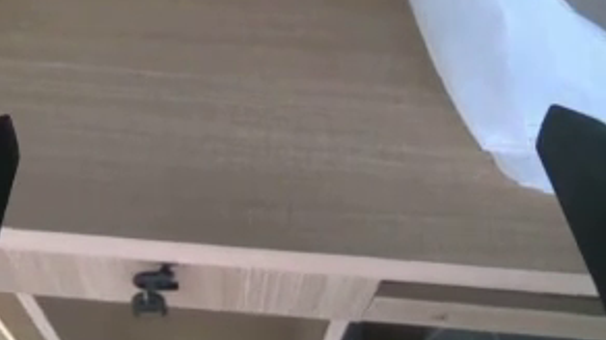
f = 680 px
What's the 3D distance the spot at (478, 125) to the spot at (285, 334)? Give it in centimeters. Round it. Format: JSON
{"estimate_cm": 64}
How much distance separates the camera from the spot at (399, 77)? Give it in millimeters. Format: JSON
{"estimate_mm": 493}
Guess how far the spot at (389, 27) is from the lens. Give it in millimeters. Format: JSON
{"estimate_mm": 518}
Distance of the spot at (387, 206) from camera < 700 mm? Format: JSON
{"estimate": true}
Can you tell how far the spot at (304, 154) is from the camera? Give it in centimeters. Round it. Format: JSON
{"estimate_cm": 45}
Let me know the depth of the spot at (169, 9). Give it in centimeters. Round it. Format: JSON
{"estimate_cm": 50}
